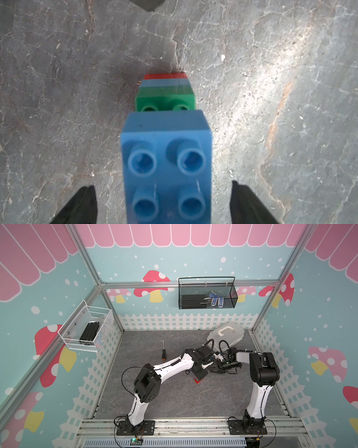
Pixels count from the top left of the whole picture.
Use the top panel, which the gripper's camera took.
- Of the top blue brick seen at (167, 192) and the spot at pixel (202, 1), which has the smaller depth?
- the top blue brick seen at (167, 192)
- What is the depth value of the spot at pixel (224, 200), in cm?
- ~20.4 cm
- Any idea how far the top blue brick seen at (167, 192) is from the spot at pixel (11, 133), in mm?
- ~162 mm
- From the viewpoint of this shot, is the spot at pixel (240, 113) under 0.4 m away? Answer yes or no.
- yes
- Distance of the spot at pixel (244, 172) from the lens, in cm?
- ~19.7 cm
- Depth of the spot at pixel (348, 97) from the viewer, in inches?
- ~7.2 in
